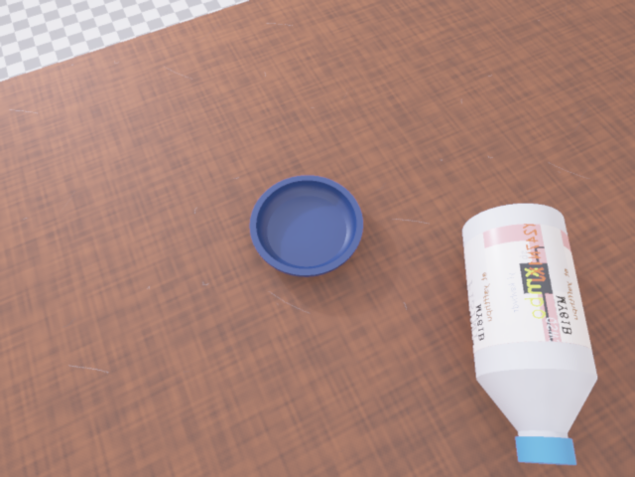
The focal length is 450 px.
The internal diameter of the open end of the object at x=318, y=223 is 78 millimeters.
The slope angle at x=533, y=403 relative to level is 45°.
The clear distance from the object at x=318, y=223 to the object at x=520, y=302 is 74 millimeters.
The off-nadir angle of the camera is 27°.
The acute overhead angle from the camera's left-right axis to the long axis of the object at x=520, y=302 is 87°.
